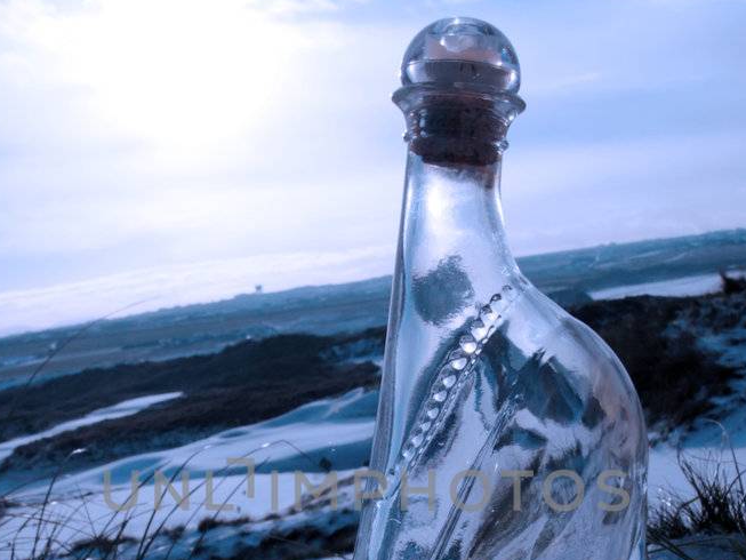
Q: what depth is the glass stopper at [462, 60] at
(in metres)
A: Approx. 0.335 m.
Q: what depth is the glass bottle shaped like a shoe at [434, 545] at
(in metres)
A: Approx. 0.344 m.
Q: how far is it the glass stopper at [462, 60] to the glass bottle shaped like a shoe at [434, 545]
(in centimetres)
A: Approx. 12.0 cm.
